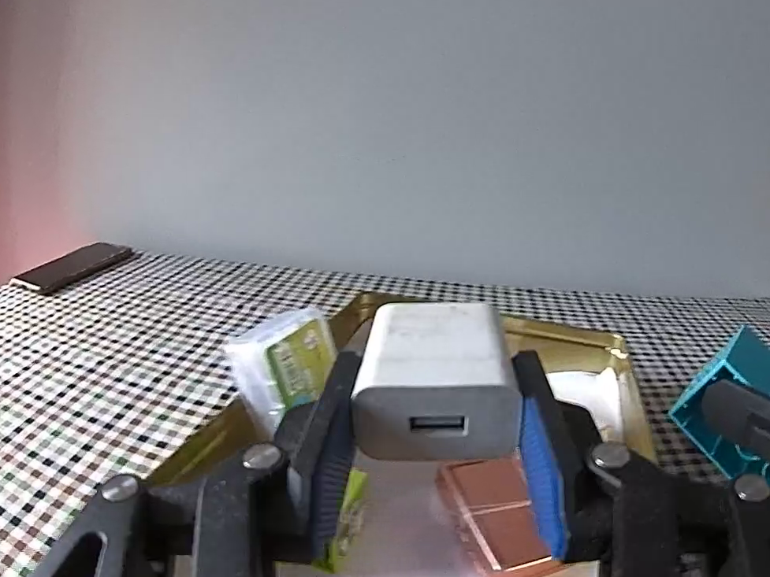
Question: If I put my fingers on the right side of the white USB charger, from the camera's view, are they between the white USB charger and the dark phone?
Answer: no

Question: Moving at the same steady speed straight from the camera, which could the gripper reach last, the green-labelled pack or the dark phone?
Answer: the dark phone

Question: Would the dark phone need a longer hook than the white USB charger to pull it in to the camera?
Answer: yes

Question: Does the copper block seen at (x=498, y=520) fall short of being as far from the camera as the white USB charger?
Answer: no

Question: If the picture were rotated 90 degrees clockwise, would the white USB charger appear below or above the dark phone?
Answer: below

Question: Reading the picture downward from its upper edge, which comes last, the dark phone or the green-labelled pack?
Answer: the green-labelled pack

